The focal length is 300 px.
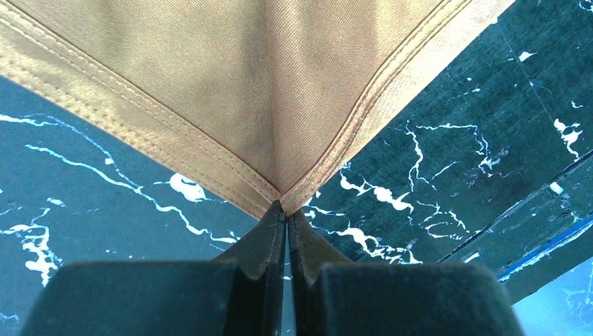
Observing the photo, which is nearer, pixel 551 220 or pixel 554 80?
pixel 554 80

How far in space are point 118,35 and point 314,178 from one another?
9.6 centimetres

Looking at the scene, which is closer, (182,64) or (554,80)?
(182,64)

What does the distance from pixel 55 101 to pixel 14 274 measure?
0.12 meters

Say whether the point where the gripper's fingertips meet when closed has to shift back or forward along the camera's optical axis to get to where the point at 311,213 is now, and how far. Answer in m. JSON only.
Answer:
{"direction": "forward", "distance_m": 0.030}

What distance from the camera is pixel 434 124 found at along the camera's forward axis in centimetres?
15.9

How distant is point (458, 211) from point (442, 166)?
45 mm

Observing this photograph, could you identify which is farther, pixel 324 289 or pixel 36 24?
pixel 36 24

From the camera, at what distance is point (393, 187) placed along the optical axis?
0.584 feet

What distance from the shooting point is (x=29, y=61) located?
0.11 metres

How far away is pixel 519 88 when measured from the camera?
155 mm

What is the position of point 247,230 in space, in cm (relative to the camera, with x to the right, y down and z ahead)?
(-2.5, 3.5, 17.8)

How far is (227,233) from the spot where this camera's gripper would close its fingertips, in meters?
0.05

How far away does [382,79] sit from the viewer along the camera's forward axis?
127 millimetres

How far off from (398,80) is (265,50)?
0.189 ft

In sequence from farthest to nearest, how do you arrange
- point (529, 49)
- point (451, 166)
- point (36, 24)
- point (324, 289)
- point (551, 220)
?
point (551, 220), point (451, 166), point (529, 49), point (36, 24), point (324, 289)

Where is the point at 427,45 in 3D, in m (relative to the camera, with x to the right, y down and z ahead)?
(0.057, -0.052, 0.125)

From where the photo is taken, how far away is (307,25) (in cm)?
11.3

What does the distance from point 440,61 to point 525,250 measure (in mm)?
201

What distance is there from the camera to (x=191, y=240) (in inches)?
6.92

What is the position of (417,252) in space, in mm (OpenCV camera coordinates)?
(91, 59, 217)

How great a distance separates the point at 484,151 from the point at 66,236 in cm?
23.8

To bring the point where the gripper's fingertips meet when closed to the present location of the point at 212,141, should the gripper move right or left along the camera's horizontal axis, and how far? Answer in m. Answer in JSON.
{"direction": "left", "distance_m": 0.034}

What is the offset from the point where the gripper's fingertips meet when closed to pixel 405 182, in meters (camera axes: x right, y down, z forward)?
(0.070, -0.011, 0.028)

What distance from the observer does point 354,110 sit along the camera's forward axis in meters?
0.13

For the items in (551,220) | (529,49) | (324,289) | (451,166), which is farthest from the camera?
(551,220)

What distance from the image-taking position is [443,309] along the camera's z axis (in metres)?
0.03
